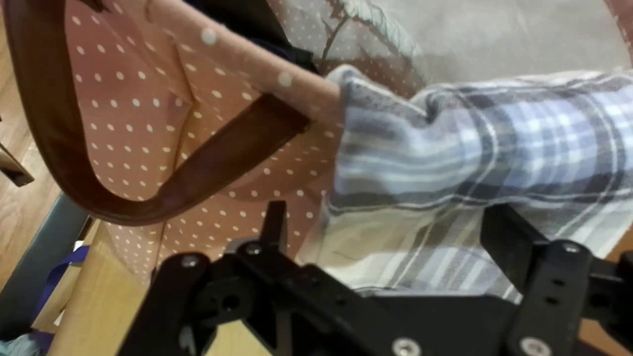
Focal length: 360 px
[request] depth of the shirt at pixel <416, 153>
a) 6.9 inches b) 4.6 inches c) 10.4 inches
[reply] b) 4.6 inches
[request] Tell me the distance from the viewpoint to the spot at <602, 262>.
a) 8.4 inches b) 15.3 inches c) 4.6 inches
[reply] c) 4.6 inches
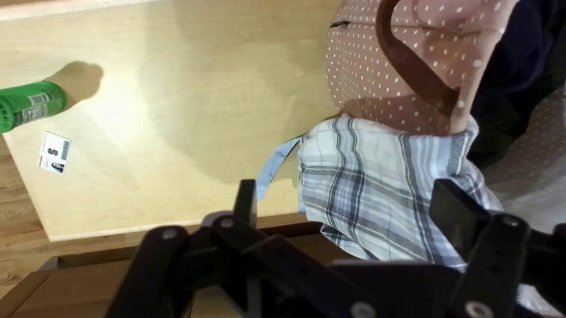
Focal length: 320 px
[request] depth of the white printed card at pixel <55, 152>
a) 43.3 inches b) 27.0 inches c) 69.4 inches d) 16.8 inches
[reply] b) 27.0 inches
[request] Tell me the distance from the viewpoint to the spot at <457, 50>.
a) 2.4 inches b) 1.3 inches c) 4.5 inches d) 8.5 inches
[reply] d) 8.5 inches
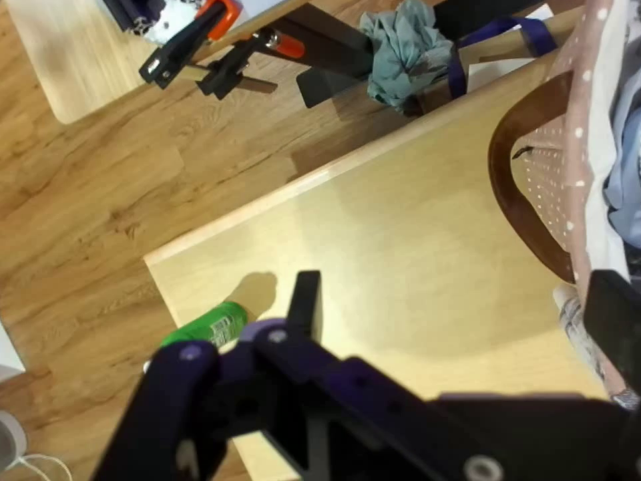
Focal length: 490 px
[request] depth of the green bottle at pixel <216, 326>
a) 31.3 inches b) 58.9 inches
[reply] a) 31.3 inches
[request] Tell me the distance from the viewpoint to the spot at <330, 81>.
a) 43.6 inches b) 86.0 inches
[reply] a) 43.6 inches
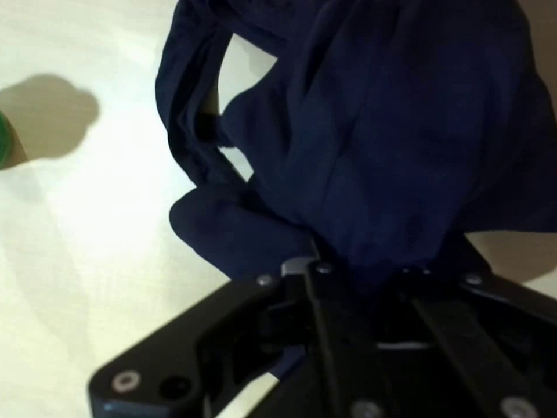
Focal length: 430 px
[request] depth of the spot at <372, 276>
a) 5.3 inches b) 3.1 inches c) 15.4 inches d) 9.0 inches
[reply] a) 5.3 inches
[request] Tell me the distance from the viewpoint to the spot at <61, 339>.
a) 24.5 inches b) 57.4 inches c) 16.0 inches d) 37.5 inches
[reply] c) 16.0 inches
